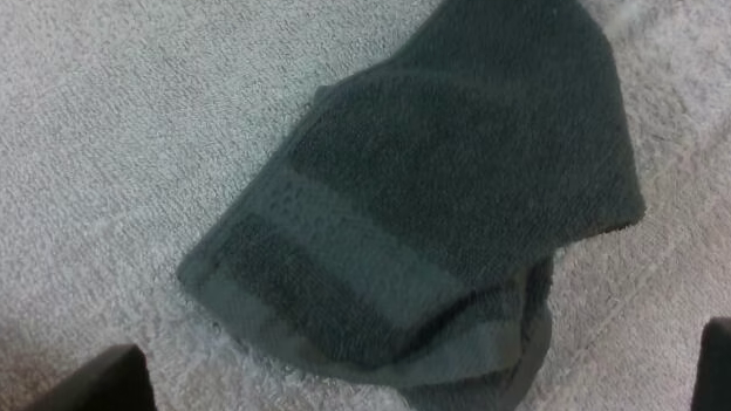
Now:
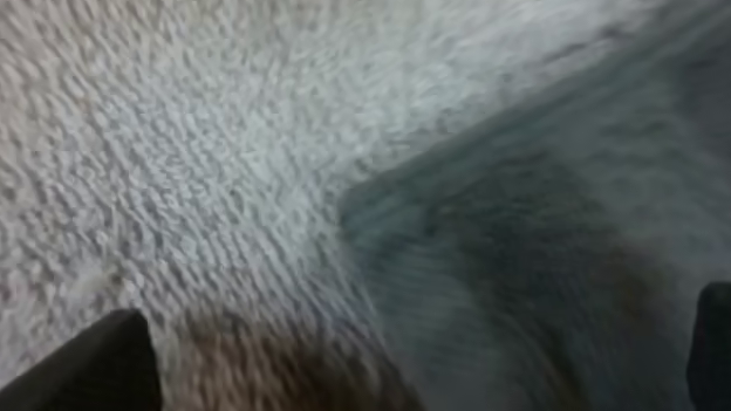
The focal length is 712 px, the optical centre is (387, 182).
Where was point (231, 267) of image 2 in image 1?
[159, 214]
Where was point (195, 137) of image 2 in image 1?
[139, 167]
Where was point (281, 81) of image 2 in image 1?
[173, 140]
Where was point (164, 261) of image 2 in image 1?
[131, 215]
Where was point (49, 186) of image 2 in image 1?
[83, 193]
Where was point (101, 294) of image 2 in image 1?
[107, 230]
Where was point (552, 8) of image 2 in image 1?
[291, 93]
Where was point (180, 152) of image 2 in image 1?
[133, 173]
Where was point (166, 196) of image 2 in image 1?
[129, 190]
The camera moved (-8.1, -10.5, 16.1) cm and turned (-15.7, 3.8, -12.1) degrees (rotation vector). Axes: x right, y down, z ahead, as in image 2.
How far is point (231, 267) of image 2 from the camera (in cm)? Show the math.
Same point in image 1: (159, 214)
Lens distortion: small
Without the rotation = (159, 214) rotated by (15.7, -3.8, 12.1) degrees = (116, -42)
Shift in y = -42 - 267 = -309 px
Pixels from centre = -42 - 182 = -224 px
Depth = (focal length * move down - pixels from centre * move ahead) / shift = (712 * (-10.5) - (-224) * 16.1) / (-309) = (-7476 - (-3606.4)) / (-309) = -3869.6 / (-309) = 12.5 cm
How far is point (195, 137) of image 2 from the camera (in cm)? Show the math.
Same point in image 1: (139, 167)
Lens distortion: small
Without the rotation = (139, 167) rotated by (15.7, -3.8, 12.1) degrees = (100, -99)
Shift in y = -99 - 137 = -236 px
Pixels from centre = -99 - 182 = -281 px
Depth = (focal length * move down - pixels from centre * move ahead) / shift = (712 * (-10.5) - (-281) * 16.1) / (-236) = (-7476 - (-4524.1)) / (-236) = -2951.9 / (-236) = 12.5 cm
